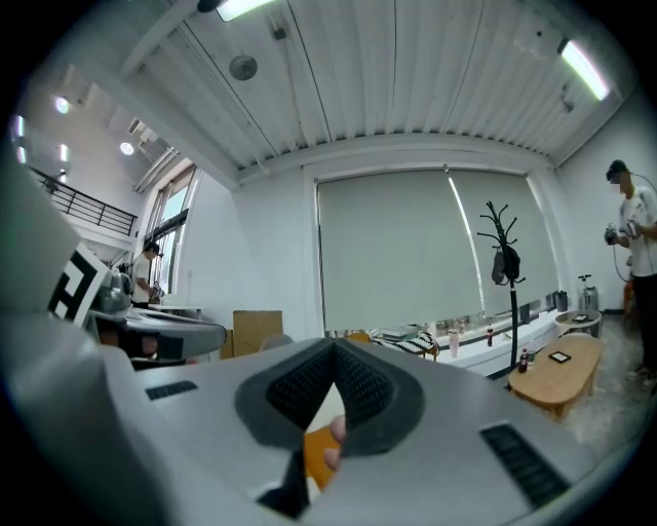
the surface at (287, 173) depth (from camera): 175.7cm
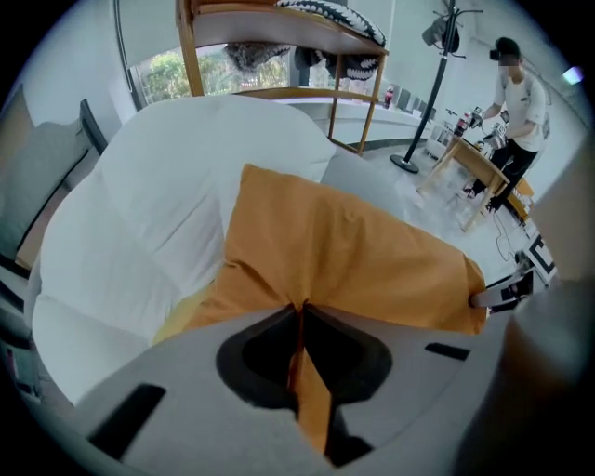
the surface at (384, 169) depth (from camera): 88.6cm
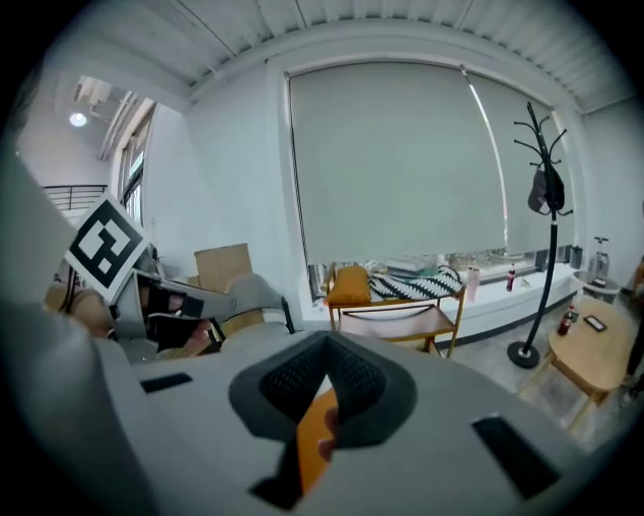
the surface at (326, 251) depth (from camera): 114.2cm
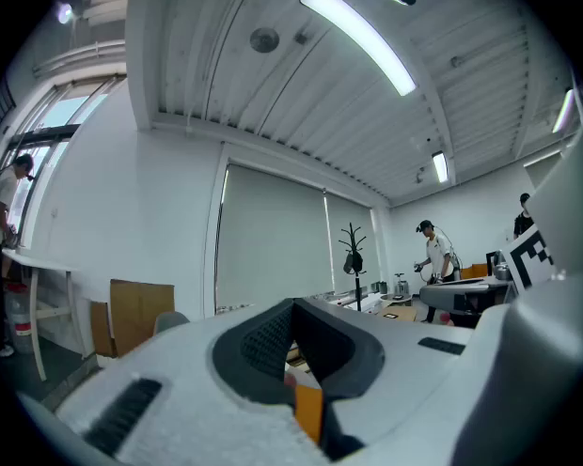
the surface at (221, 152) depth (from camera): 146.6cm
